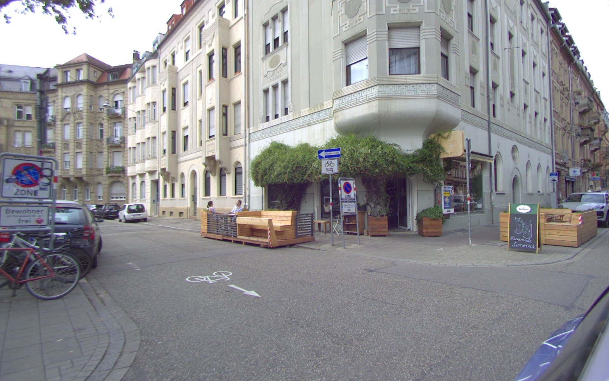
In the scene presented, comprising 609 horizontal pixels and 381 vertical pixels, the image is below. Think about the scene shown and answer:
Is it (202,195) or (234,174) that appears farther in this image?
(202,195)

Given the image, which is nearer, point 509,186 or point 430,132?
point 430,132

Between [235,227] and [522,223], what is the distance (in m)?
8.84

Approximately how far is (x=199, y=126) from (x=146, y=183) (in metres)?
13.9

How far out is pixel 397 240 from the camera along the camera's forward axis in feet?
33.5

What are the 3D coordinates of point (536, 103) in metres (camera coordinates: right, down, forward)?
(17.00, -5.80, 22.64)

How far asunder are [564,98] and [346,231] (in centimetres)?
3138

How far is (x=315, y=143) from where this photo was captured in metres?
14.1

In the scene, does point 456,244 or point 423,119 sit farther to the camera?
point 423,119

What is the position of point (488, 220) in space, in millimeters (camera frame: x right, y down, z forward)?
(9054, 1541, 15170)

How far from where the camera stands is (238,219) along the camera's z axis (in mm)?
11300

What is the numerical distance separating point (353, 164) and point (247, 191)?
365 inches

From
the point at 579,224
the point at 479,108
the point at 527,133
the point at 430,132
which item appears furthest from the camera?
the point at 527,133

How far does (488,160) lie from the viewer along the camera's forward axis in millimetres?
15754

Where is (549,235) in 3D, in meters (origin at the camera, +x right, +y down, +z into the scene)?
(7.48, 1.40, 9.44)

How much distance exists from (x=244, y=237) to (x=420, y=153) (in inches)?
271

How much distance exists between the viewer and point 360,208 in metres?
12.1

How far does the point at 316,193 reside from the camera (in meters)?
14.3

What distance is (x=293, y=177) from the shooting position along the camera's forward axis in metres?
13.3

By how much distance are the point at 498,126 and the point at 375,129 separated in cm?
956

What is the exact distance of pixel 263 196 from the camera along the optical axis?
17.4 meters

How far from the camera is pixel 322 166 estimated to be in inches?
402

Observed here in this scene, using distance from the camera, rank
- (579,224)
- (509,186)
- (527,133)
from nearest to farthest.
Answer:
1. (579,224)
2. (509,186)
3. (527,133)
